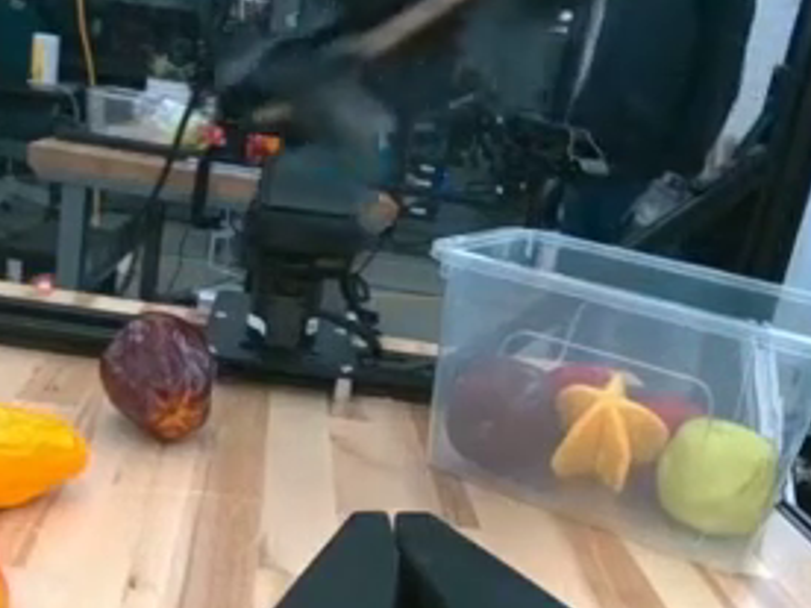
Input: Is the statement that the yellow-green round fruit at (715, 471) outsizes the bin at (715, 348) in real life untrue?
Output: yes
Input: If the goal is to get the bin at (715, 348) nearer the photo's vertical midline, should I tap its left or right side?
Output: right
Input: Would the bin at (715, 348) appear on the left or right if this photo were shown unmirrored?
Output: right
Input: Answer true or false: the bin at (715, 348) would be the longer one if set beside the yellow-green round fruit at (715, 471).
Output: true
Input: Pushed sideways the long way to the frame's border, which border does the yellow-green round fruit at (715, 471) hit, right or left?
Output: left
